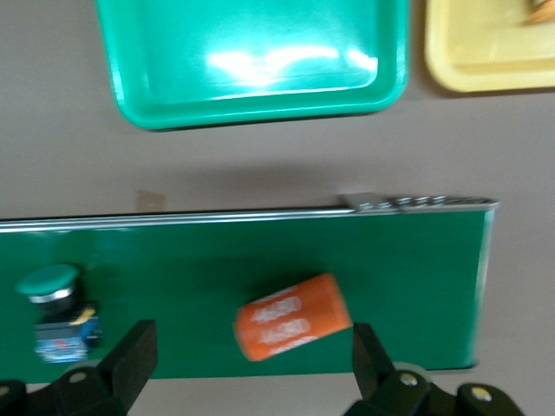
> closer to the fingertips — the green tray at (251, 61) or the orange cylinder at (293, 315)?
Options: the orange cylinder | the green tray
the orange cylinder
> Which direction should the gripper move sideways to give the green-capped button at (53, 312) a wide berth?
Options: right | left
right
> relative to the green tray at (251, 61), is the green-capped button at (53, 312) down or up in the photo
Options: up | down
down
